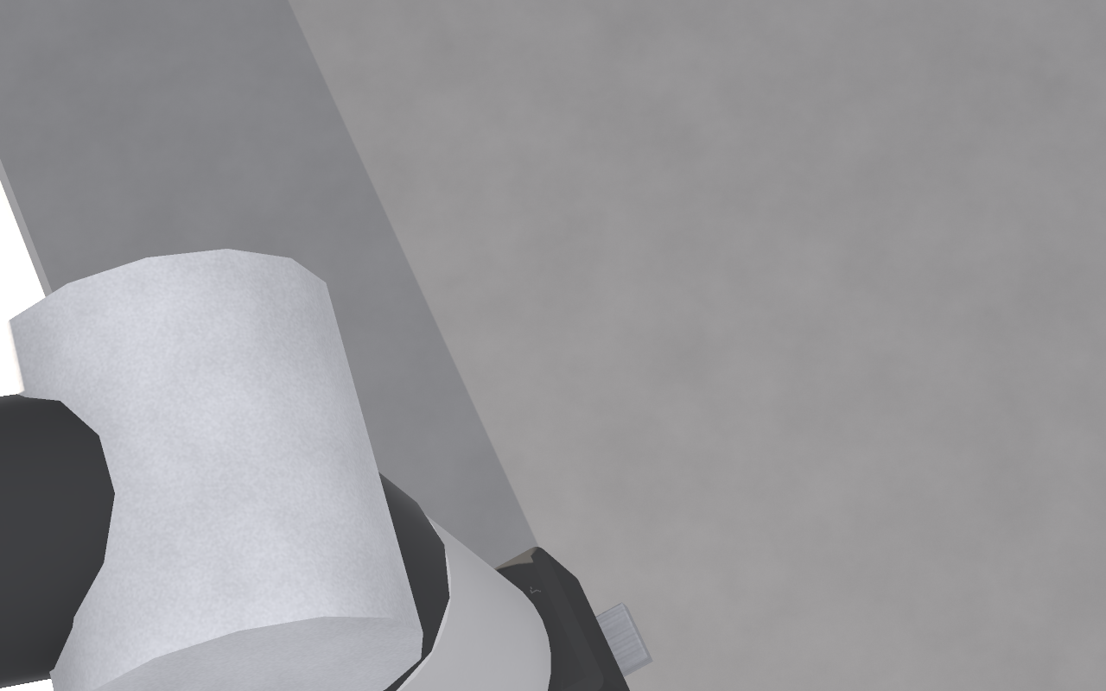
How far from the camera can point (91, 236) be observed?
193.6 cm

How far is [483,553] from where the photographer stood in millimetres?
1801

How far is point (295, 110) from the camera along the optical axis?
1.953 m

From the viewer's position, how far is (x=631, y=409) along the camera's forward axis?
1.826 metres

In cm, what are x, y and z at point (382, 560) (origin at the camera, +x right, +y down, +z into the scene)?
(-3.4, 4.3, 49.8)

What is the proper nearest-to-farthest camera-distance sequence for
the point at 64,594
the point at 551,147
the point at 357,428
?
the point at 64,594, the point at 357,428, the point at 551,147

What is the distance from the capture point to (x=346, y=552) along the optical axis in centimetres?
49.0

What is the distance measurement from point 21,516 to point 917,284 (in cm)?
140.6

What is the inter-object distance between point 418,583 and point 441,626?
2.1 cm

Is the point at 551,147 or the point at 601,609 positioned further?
the point at 551,147

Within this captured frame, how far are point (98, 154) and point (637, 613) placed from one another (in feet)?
1.862

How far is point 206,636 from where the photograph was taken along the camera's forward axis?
1.546 feet

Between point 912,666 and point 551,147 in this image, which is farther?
point 551,147

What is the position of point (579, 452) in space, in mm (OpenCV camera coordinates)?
(19, 77, 1819)

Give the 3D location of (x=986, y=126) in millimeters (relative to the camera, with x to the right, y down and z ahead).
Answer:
(322, -163, 1871)

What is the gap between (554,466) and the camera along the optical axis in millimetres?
1817

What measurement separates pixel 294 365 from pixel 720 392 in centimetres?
132.8

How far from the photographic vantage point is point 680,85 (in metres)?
1.917

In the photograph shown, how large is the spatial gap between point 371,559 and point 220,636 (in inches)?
1.45

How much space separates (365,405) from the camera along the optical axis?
1.855 m

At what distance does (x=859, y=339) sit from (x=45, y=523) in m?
1.381

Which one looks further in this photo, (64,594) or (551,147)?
(551,147)

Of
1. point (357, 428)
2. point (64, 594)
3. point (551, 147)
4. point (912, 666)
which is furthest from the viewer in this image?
point (551, 147)
